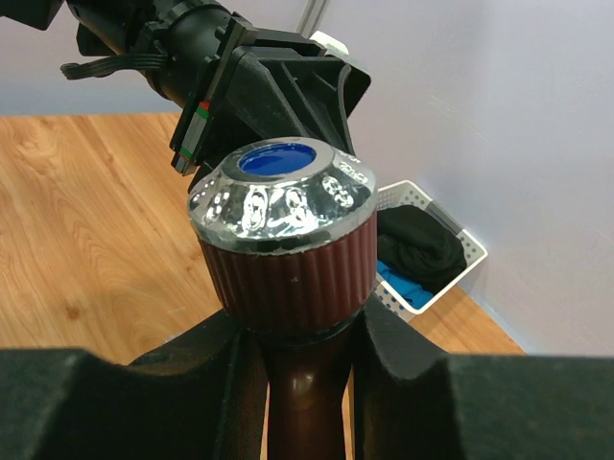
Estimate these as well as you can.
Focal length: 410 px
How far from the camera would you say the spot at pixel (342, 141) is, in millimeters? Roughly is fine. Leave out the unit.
200
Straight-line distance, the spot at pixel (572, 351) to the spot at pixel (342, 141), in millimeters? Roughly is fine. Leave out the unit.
690
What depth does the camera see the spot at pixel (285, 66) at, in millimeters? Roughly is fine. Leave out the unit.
182
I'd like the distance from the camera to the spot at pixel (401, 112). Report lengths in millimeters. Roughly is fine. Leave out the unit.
796
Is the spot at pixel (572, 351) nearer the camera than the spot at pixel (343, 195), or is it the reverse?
spot at pixel (343, 195)
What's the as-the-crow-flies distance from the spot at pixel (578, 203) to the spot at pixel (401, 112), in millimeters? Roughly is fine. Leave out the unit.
352
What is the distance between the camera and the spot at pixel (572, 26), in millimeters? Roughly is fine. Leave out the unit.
580
